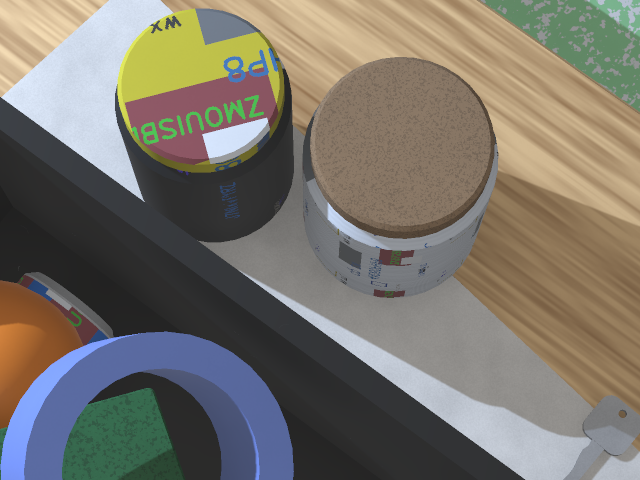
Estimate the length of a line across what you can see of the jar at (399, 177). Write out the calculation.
Real span ≈ 8.4 cm
Edge pixels: (303, 177), (495, 177)
Span in the image = 495 - 303 = 192 px
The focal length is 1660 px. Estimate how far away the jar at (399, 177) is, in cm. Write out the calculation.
Distance = focal length × real span / span in the image = 1660 × 8.4 / 192 = 72.6 cm
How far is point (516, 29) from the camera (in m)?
0.85
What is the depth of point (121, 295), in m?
0.81
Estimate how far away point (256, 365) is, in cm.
74.0
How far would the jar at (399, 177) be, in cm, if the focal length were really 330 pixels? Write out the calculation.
Distance = focal length × real span / span in the image = 330 × 8.4 / 192 = 14.4 cm
